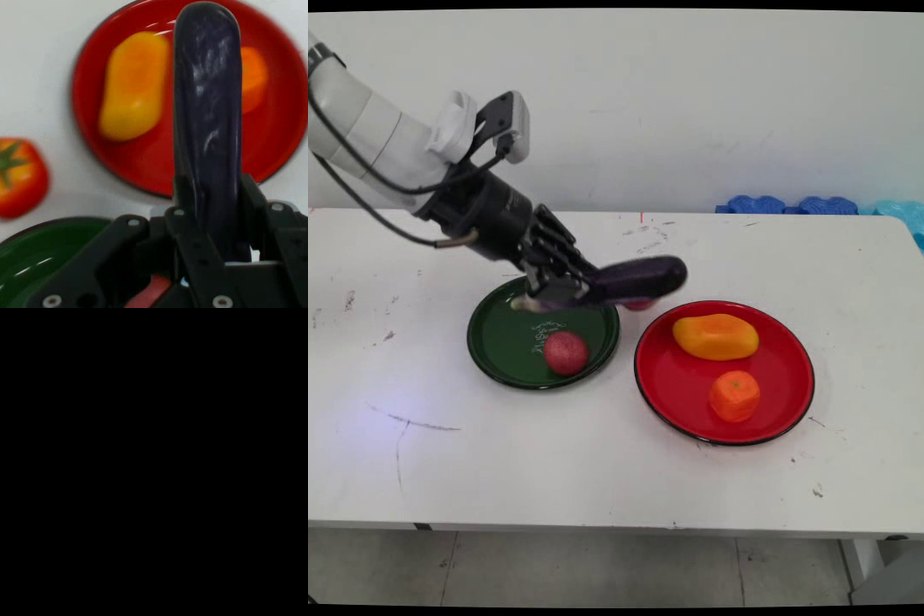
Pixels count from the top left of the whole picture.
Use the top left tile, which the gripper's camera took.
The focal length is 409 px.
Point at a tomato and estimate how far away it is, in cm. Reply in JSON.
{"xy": [6, 175], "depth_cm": 37.8}
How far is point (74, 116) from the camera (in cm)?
44.1
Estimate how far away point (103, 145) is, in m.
0.41
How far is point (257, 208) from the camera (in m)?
0.16
